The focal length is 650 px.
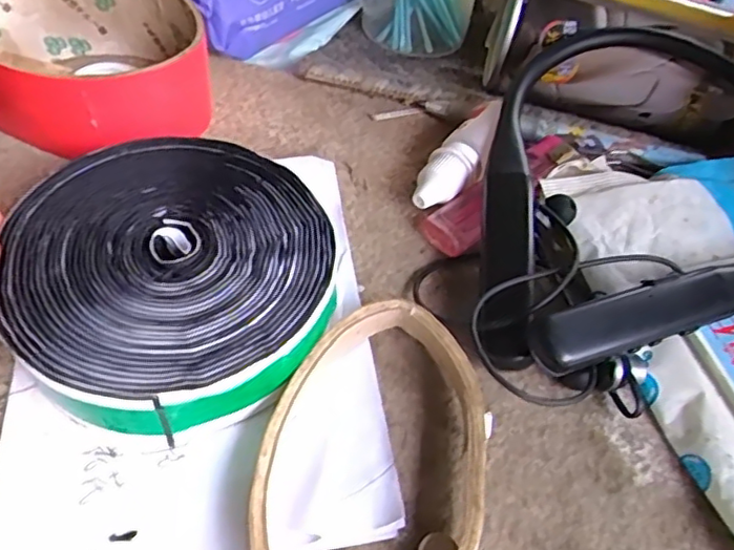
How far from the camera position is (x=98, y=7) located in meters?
0.282

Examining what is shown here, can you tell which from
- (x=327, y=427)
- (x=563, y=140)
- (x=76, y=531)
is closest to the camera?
(x=76, y=531)

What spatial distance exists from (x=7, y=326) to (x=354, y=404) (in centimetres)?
9.7

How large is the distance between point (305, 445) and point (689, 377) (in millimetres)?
124

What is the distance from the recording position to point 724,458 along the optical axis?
0.185 meters

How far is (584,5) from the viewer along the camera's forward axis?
0.919ft

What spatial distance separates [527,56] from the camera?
0.954 ft

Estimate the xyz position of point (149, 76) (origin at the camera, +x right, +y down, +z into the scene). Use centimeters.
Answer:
(-7.9, -7.3, 24.1)

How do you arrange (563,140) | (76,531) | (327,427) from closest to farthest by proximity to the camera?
(76,531) < (327,427) < (563,140)

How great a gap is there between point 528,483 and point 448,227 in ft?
0.307

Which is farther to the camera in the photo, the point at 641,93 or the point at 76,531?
the point at 641,93

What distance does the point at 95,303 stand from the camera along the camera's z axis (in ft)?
0.603

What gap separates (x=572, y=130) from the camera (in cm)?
27.9

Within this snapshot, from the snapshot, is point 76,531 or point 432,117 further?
point 432,117

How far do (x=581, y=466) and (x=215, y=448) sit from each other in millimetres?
108

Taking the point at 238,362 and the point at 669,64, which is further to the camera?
the point at 669,64

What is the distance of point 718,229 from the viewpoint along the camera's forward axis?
238 millimetres

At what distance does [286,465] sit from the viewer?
0.598 ft

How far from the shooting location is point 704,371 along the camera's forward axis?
0.205 meters

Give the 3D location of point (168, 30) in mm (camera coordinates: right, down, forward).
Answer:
(-84, -104, 282)

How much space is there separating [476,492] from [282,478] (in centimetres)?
5.3

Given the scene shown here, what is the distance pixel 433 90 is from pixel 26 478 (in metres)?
0.214

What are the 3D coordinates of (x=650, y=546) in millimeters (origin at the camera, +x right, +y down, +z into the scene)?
(81, 77, 178)
